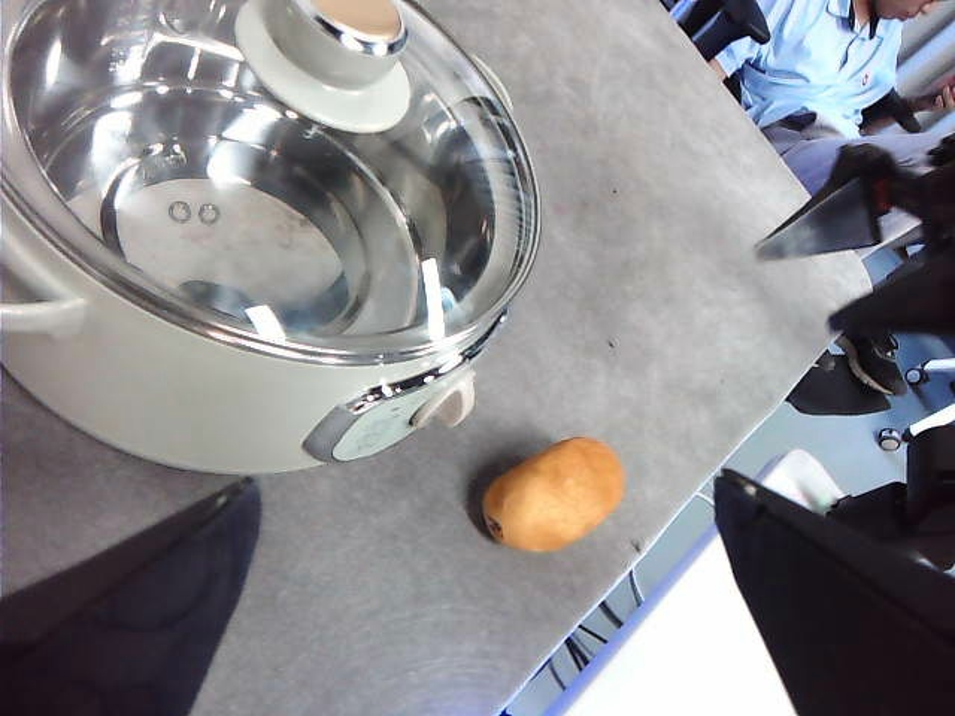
Keeping the lid where it is, which way must the potato be moved to reach it, right or left?
Answer: Left.
Relative to where the lid is in the frame, is the potato up or down?
Answer: Down.
